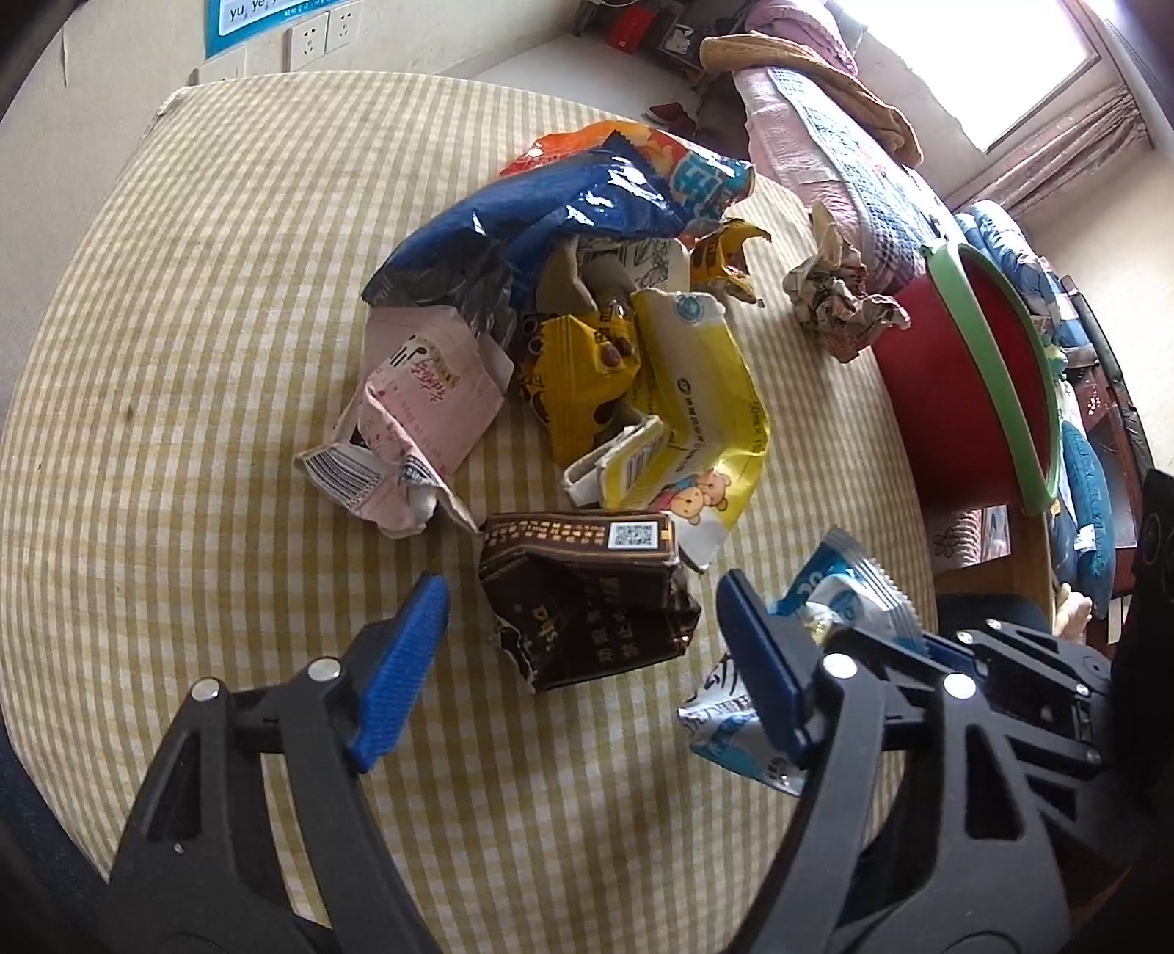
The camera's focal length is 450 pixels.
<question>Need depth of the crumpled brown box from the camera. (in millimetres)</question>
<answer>113</answer>
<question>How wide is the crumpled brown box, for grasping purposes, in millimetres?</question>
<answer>49</answer>
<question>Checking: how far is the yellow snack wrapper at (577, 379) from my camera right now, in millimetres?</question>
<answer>140</answer>
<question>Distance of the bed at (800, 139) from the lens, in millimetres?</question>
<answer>484</answer>
